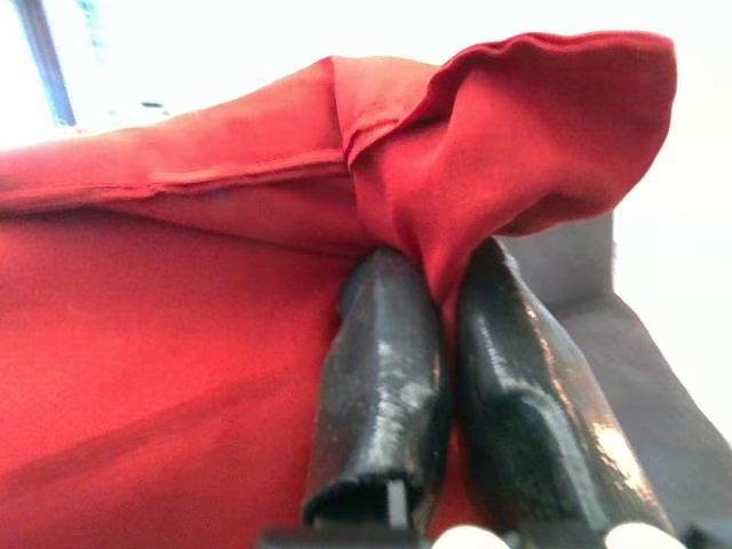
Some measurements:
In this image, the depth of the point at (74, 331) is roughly 94mm.
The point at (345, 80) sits 89mm from the camera.
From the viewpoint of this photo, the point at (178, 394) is 86mm away.
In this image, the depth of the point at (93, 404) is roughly 85mm.
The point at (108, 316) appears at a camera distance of 95mm.
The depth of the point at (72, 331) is 94mm.
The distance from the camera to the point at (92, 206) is 96mm.
